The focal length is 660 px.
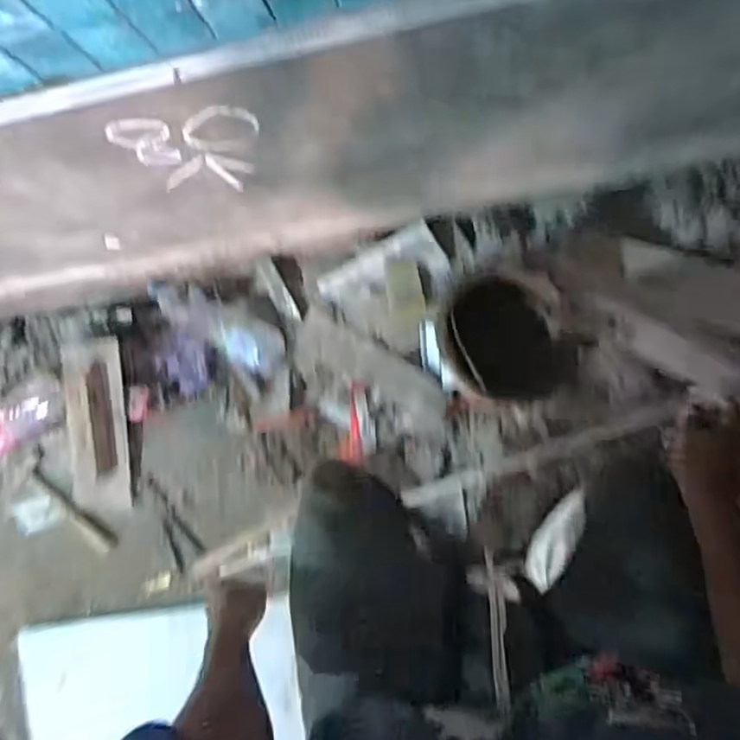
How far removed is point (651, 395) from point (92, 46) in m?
1.091

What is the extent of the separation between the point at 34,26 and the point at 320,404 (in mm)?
968

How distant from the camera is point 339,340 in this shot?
1363 millimetres

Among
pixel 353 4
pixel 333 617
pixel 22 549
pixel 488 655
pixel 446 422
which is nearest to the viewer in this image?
pixel 353 4

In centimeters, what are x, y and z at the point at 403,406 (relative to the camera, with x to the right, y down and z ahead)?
(6.8, 7.5, 133.7)

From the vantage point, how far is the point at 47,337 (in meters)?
1.559

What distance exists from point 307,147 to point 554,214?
2.085ft

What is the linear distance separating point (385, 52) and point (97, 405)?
105.3 cm

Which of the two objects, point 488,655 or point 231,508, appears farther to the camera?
point 231,508

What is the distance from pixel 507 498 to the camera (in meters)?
1.320

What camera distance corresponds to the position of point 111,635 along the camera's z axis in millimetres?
1516

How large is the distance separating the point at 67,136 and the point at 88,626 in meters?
1.218

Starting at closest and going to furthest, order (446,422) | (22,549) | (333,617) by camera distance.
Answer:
(333,617)
(446,422)
(22,549)

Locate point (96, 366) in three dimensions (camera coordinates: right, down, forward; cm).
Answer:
(-58.3, -0.6, 140.4)

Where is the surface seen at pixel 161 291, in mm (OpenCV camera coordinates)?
(-447, -168, 1411)

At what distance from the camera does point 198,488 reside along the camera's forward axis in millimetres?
1426

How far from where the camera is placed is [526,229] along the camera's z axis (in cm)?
128.4

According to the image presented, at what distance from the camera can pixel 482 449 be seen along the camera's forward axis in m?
1.327

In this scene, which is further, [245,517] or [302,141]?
[245,517]

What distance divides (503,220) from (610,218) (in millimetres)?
202

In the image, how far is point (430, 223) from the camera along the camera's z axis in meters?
1.275

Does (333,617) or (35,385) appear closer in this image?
(333,617)

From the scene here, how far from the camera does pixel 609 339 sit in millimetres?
1235
